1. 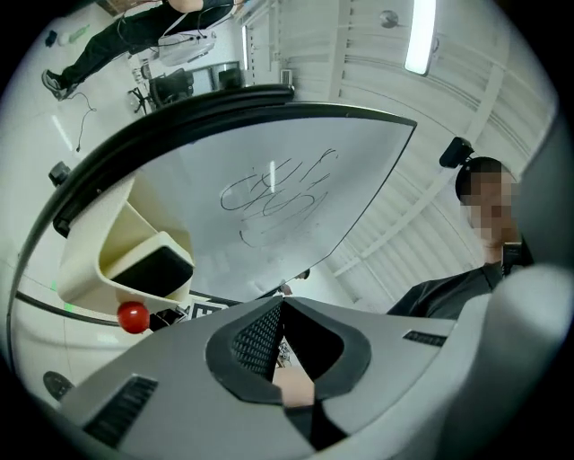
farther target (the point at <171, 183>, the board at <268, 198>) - the board at <268, 198>
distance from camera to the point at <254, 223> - 28.2cm
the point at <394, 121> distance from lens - 24.6cm
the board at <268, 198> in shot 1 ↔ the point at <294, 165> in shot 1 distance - 7.4cm
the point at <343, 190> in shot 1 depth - 39.3cm
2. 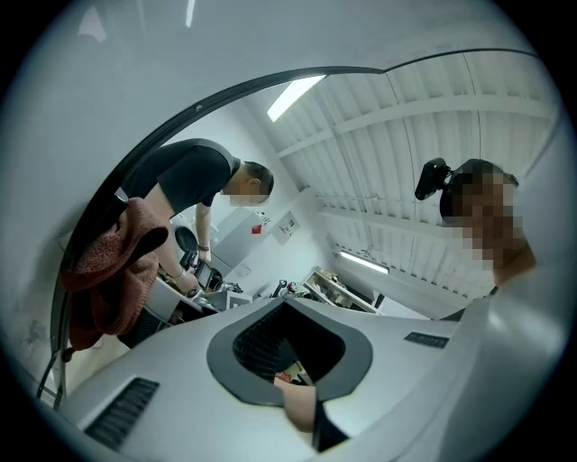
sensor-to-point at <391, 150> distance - 121.8cm
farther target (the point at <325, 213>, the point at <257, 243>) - the point at <325, 213>
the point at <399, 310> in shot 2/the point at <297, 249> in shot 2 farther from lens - the point at <399, 310> in shot 2
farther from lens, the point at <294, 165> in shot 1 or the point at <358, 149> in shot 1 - the point at <358, 149> in shot 1
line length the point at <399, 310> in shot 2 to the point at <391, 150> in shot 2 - 625.2cm
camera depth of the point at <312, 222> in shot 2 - 332.1cm
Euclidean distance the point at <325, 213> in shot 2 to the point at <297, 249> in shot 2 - 109.2cm
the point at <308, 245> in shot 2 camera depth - 347.0cm
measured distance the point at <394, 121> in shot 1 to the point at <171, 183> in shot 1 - 50.1cm
